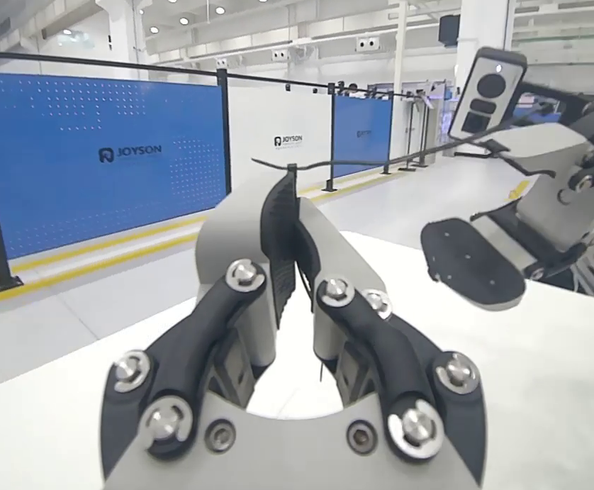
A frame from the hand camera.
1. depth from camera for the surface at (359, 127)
384.9 cm
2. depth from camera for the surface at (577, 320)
48.8 cm
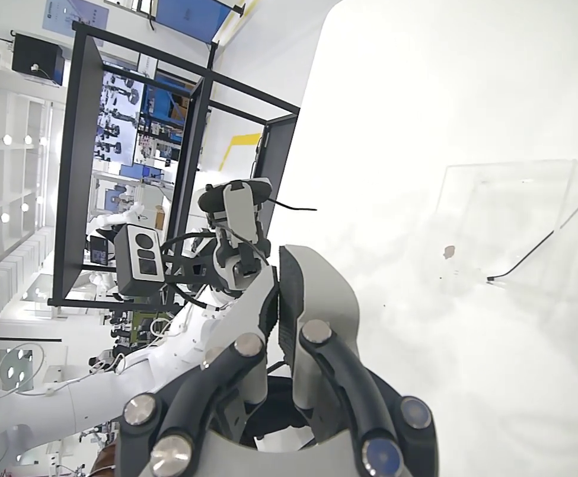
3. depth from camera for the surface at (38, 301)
376.0 cm
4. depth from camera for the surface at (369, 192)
39.1 cm
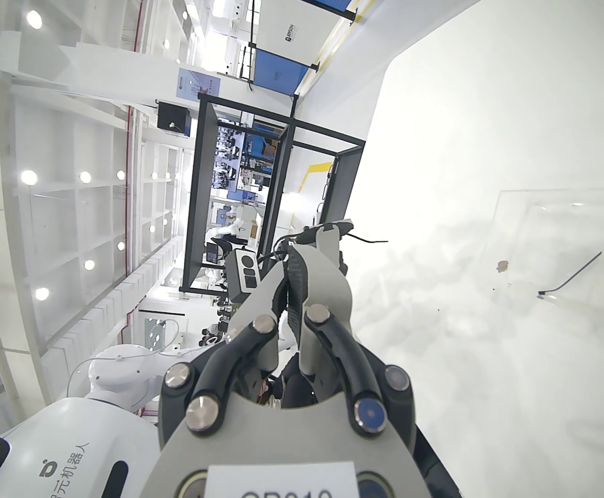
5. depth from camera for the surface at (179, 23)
387.8 cm
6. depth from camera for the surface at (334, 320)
8.1 cm
